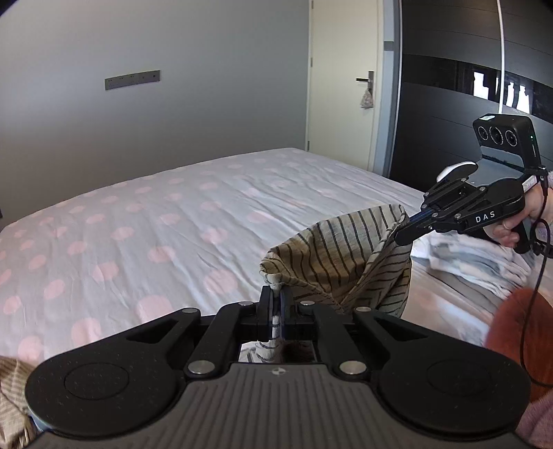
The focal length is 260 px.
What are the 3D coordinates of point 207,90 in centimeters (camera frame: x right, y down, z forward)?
(-57.4, -114.6, 181.6)

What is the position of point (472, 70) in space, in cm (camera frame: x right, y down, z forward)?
(136.7, -113.6, 115.2)

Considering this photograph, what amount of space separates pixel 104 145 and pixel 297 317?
2.00 m

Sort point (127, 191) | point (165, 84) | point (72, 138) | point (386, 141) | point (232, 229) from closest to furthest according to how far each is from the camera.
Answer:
1. point (232, 229)
2. point (127, 191)
3. point (72, 138)
4. point (165, 84)
5. point (386, 141)

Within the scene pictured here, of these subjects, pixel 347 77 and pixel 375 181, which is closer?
pixel 375 181

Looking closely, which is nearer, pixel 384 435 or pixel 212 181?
pixel 384 435

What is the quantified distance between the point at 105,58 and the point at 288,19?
1703mm

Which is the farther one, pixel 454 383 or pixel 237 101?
pixel 237 101

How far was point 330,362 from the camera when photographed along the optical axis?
0.06m

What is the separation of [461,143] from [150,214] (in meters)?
1.98

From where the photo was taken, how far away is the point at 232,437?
0.04m

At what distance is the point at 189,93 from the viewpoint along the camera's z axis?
68.45 inches

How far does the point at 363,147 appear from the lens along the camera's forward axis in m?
2.16

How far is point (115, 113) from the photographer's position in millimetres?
1451

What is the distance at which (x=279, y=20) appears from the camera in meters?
1.85

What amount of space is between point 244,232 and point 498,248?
614 mm

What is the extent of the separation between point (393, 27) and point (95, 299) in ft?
8.01

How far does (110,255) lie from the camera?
546 mm

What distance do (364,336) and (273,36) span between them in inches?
102.37

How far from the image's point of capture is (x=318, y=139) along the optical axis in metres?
2.55

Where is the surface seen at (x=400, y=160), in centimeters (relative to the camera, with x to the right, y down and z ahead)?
(103.3, -60.7, 196.9)

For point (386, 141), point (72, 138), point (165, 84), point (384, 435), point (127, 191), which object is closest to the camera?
point (384, 435)

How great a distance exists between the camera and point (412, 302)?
45.0 centimetres
